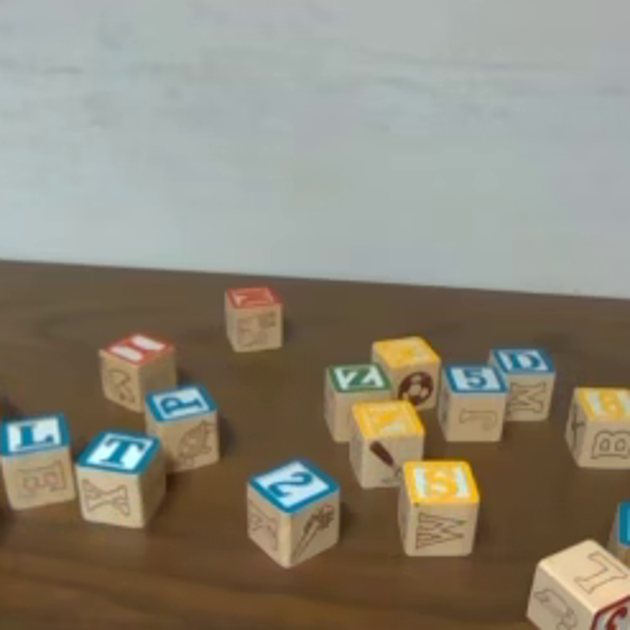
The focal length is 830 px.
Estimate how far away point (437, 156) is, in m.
0.567
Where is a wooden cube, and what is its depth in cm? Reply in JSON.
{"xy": [585, 608], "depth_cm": 30.0}
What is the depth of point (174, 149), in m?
0.579
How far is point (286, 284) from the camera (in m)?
0.607
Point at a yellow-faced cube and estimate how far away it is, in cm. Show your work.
Location: (608, 419)
Edges: (607, 388), (607, 468)
Size in the image = 468 - 388 = 80 px
Actual size ~ 4.0 cm
Distance from the camera = focal length * actual size / size in the image = 830 * 4.0 / 80 = 41.5 cm
